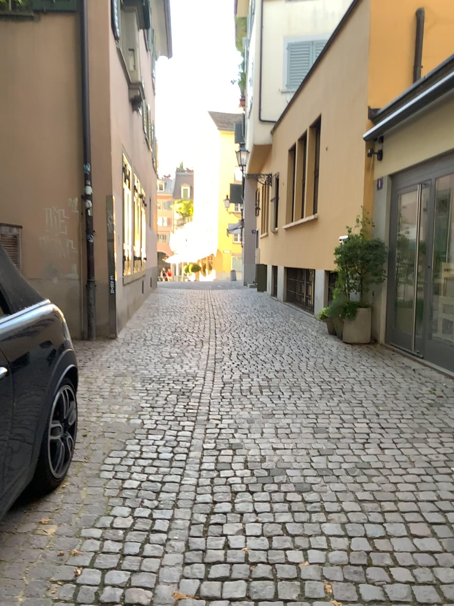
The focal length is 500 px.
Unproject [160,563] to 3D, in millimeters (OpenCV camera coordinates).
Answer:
(-277, 1132, 2135)

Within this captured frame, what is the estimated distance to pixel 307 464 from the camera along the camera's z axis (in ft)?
10.1

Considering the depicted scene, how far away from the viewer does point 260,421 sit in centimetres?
392

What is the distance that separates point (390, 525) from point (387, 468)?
2.10ft

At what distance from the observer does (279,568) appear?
2.10 metres

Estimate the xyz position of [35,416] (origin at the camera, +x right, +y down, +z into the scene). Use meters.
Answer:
(-0.84, 0.53, 2.23)

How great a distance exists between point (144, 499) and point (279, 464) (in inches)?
34.6

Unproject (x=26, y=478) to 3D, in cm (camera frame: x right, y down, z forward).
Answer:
(-84, 77, 212)

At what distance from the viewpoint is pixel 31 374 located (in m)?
2.22

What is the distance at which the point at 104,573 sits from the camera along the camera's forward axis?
2059 millimetres

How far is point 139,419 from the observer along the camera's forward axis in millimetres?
3945

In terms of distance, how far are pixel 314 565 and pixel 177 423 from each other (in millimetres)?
1922

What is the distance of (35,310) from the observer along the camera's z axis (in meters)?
2.35

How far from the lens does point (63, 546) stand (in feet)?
7.27

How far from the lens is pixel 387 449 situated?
3.27m

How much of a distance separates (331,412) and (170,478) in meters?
1.67
